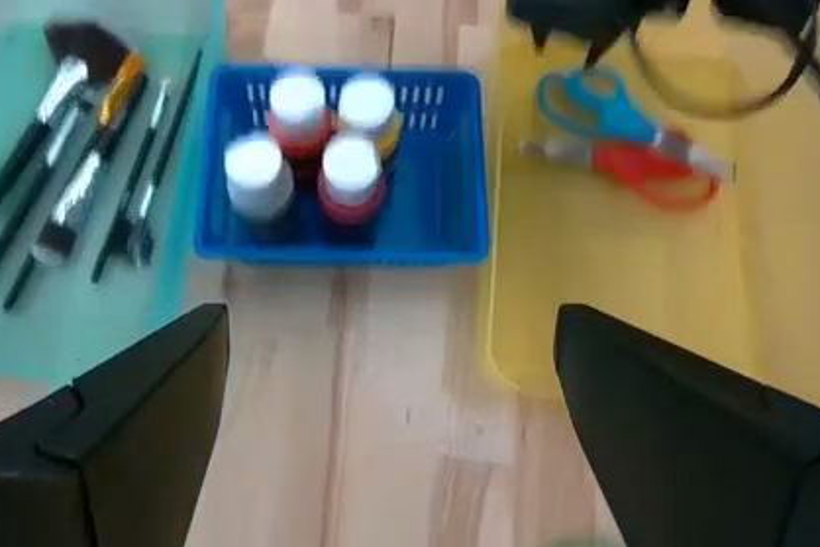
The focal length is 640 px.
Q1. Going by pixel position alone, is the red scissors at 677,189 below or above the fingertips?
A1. The red scissors at 677,189 appears above the fingertips in the image.

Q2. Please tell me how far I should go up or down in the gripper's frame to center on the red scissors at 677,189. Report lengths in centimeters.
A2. It's 6.3 cm down.

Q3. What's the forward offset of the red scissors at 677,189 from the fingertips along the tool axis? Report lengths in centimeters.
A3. Roughly 28.4 cm.

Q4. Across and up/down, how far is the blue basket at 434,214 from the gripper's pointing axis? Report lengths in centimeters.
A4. The gripper should go 4.9 cm right and 7.7 cm down.

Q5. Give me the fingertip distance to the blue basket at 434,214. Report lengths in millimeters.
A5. Estimated at 289 mm.

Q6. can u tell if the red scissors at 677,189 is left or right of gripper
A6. right

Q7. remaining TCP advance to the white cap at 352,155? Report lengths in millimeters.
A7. Something like 193 mm.

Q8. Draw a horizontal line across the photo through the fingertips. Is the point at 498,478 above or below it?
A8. The point at 498,478 appears below the fingertips in the photo.

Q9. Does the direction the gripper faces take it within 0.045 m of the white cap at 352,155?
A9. Yes.

